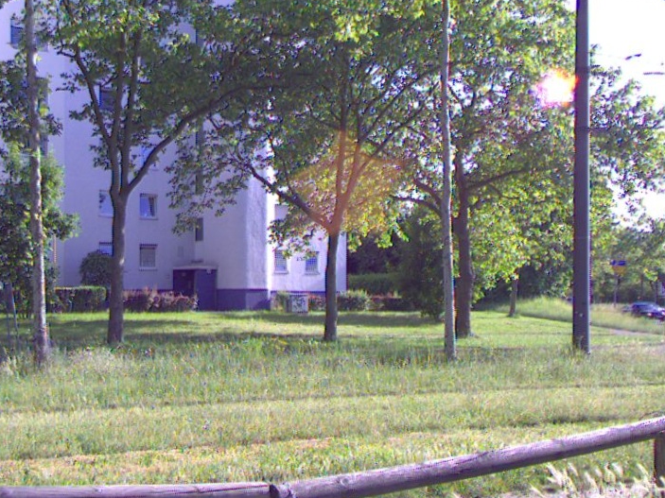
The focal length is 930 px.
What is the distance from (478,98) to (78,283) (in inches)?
788

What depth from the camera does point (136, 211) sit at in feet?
170

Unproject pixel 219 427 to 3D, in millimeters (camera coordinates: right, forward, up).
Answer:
(-1101, 8957, -1676)

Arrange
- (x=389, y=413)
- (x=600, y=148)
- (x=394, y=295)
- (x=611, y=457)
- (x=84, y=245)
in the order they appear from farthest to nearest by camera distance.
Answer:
1. (x=394, y=295)
2. (x=84, y=245)
3. (x=600, y=148)
4. (x=389, y=413)
5. (x=611, y=457)

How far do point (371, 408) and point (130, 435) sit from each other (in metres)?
3.03

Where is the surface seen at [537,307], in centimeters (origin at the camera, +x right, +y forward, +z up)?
(1264, 6173, -362)

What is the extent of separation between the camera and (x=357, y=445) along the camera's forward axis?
806cm

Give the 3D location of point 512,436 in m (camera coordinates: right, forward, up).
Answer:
(1.59, 8.81, -1.64)

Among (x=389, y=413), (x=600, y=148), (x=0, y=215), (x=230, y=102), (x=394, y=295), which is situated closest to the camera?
(x=389, y=413)

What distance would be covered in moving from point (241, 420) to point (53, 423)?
6.21 feet

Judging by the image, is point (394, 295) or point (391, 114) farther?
point (394, 295)

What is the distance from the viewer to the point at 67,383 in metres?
11.6

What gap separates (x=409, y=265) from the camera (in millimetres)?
49905

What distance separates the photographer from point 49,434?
8.14 metres

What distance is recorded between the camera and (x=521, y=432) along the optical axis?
9251 mm

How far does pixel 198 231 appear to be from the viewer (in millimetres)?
53266

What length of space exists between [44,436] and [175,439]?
1234 millimetres

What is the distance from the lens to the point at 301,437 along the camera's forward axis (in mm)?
8522

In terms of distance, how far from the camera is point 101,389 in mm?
11698

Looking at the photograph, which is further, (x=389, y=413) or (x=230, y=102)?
(x=230, y=102)

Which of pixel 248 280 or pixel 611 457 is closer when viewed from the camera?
pixel 611 457

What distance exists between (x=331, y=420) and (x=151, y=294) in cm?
3726

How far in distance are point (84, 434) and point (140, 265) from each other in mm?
44430
